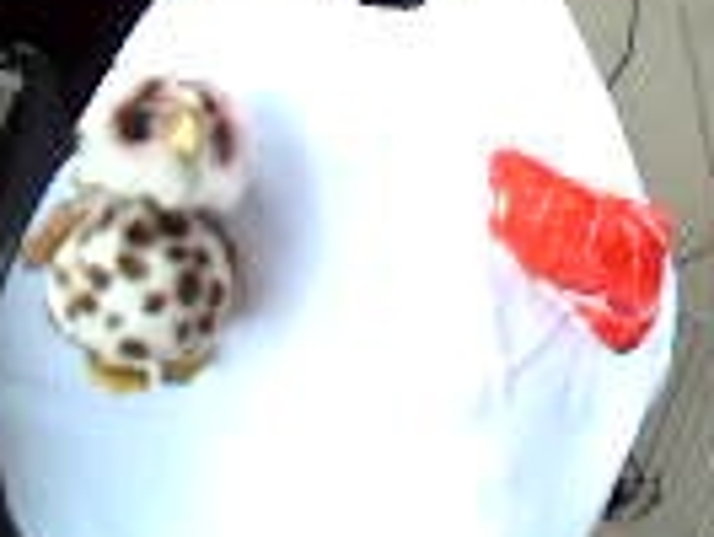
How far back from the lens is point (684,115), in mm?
1102 mm
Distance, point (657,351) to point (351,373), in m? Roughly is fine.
0.28 m
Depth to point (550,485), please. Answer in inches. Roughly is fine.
11 in
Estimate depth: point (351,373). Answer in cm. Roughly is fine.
26 cm
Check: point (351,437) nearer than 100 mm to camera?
No
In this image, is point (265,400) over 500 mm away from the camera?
No
